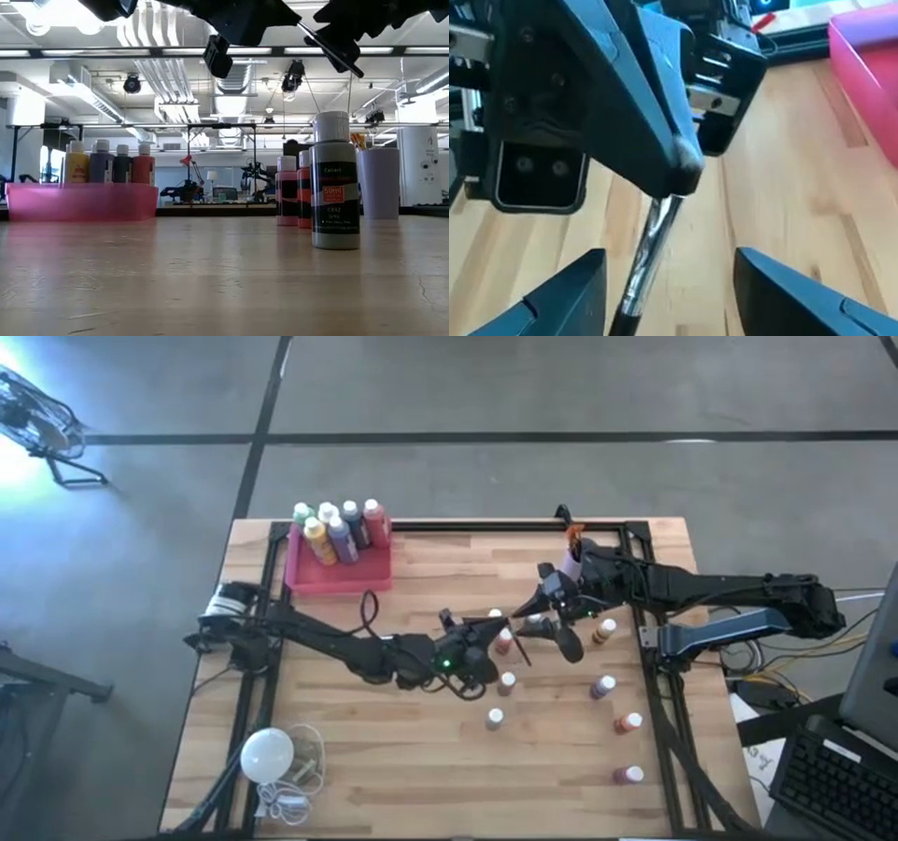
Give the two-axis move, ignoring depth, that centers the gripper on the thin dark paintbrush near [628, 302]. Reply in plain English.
For the TCP to aim directly at the thin dark paintbrush near [628, 302], the required in-plane correction is 14 millimetres left and 14 millimetres down.

